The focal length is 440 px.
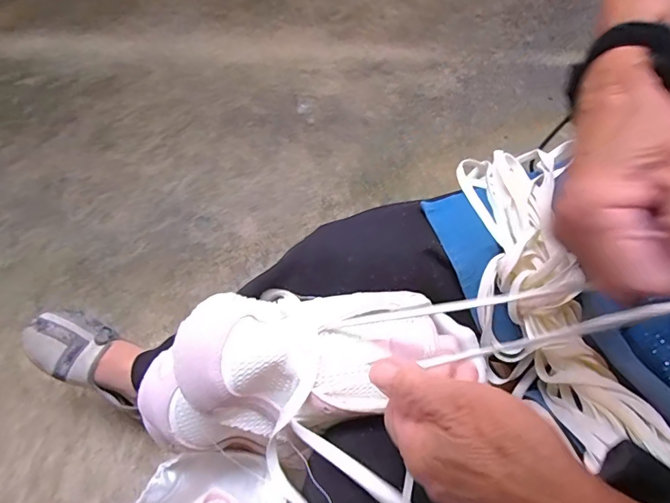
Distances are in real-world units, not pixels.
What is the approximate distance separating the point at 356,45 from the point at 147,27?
1.928 ft

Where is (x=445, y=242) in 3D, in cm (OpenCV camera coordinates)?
(9.1, -0.7, 35.1)

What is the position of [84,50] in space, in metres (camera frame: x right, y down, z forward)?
(-0.649, -0.525, 1.203)

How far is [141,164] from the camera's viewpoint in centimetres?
95.7

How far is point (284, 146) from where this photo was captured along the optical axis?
94.6 cm

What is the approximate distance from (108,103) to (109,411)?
73.2cm

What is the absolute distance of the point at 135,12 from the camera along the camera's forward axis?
4.218 ft

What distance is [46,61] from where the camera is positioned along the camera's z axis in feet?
3.943

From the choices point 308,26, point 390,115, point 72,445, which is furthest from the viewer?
point 308,26

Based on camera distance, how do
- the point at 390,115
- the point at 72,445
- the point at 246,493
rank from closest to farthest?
the point at 246,493, the point at 72,445, the point at 390,115

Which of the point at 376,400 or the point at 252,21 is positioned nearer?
the point at 376,400

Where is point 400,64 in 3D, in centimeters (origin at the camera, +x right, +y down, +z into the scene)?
(16.5, -46.3, 107.3)

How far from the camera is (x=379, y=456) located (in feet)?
0.942

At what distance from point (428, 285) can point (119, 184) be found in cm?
80.0

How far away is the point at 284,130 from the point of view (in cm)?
97.2

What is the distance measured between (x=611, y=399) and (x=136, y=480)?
62.9 centimetres

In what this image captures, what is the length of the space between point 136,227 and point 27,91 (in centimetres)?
60.0

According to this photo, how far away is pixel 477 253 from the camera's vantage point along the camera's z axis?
0.344m

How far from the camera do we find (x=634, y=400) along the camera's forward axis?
0.864ft

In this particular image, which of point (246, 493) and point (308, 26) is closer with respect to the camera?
point (246, 493)

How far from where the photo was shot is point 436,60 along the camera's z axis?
42.27 inches

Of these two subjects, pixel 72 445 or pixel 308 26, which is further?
pixel 308 26

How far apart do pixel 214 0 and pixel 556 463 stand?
144.2 centimetres
